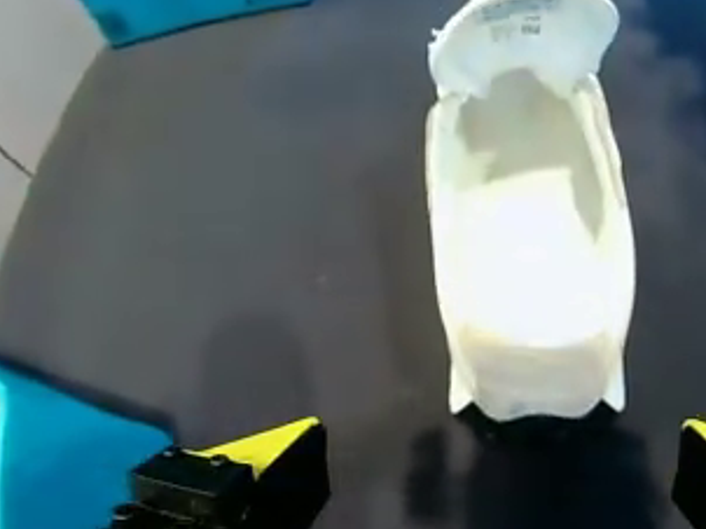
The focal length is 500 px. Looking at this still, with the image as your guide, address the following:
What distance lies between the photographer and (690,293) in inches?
9.39

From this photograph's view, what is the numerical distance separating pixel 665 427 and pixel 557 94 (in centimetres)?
18.5

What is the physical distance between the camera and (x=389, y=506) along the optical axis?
254mm

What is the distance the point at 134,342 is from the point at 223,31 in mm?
330

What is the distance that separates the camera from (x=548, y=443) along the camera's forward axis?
23.8 centimetres

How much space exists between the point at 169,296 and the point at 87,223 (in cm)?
15.2

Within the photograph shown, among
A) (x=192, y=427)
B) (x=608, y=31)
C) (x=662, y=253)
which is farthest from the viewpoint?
(x=192, y=427)

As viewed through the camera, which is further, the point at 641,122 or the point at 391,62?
the point at 391,62

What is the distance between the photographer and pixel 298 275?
329mm

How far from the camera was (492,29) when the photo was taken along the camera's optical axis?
16.6cm

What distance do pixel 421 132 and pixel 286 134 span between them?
11.2 centimetres

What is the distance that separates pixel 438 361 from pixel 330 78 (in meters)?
0.252

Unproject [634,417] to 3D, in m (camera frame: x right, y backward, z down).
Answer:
(0.146, -0.226, 0.086)

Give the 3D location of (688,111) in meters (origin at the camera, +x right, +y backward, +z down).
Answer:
(0.235, -0.283, -0.113)

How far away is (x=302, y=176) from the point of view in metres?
0.362

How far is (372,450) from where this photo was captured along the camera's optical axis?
0.269 m

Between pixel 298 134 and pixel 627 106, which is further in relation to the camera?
pixel 298 134

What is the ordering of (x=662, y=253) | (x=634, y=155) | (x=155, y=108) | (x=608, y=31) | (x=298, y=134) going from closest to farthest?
(x=608, y=31) → (x=662, y=253) → (x=634, y=155) → (x=298, y=134) → (x=155, y=108)

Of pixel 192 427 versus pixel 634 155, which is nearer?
pixel 634 155

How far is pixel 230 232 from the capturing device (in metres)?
0.363

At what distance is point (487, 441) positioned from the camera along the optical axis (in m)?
0.250

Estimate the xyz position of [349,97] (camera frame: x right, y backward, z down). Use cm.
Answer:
(-0.7, -38.1, -13.1)

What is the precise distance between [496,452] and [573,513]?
5.4 cm
